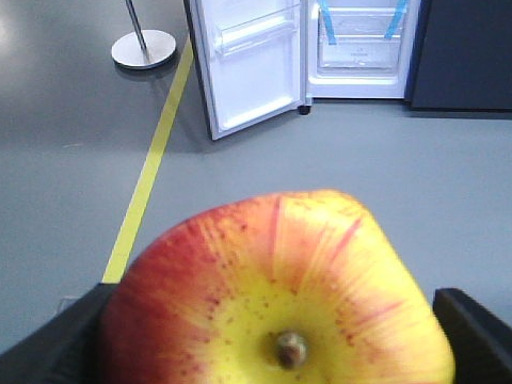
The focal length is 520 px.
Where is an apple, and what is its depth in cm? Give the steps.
Location: (272, 336)
Edges: (100, 327), (438, 327)
Size in pixels = 438 - 100 = 338 px
True size ≈ 6.4 cm
Distance from the camera = focal length * true size / size in pixels = 520 * 6.4 / 338 = 9.8 cm
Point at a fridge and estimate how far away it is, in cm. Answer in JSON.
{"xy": [293, 28], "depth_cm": 163.4}
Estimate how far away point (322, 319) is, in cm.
10.0
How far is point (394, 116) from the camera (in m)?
1.910
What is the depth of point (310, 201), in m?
0.108
